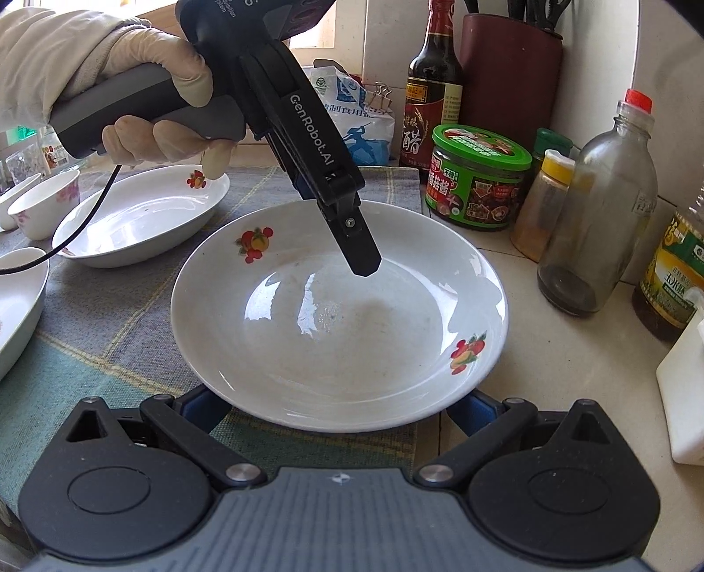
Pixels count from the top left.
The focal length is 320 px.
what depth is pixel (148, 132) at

14.3 centimetres from the camera.

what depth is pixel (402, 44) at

35.5 centimetres from the camera.

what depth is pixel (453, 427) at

14.5 centimetres from the camera.

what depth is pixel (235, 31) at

10.0 centimetres from the camera.

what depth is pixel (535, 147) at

26.2 centimetres from the camera.

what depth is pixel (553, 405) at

15.3 centimetres from the camera.

